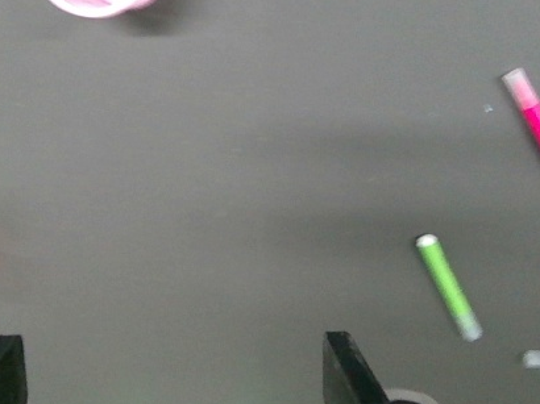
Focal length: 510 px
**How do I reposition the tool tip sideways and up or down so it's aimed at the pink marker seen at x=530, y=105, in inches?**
right by 11.9; up by 3.9

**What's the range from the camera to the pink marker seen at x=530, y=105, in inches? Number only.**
18.2

